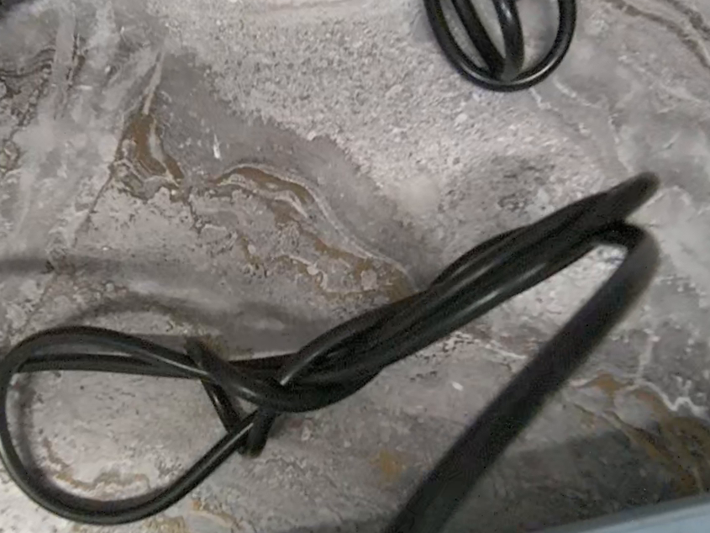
Question: Estimate depth: the spot at pixel (100,91). Roughly is fine.
Answer: 20 centimetres

Question: What's the camera's distance to the spot at pixel (397,432)? Roughly is fine.
Answer: 16 centimetres

Question: The spot at pixel (328,60) is how far from the camera? Roughly is fine.
Answer: 20 centimetres

